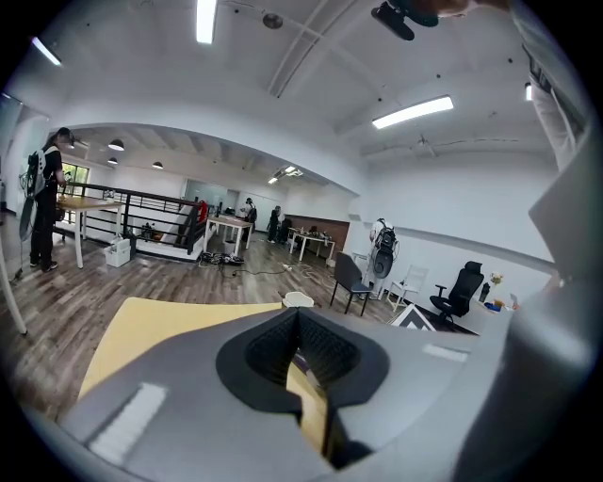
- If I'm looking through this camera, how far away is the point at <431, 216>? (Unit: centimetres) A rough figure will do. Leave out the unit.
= 223
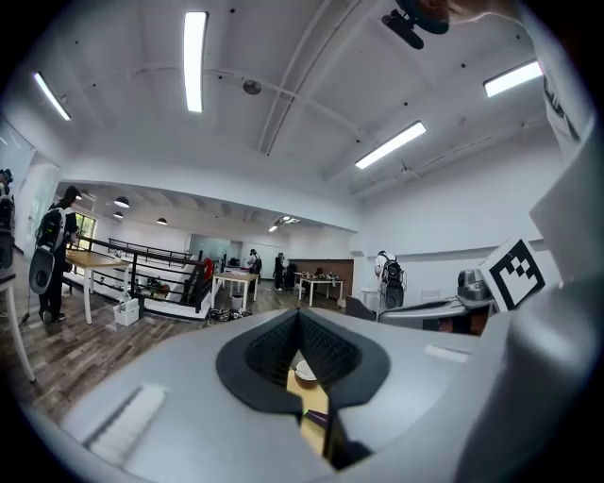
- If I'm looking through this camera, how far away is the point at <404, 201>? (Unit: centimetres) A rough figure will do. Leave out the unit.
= 285
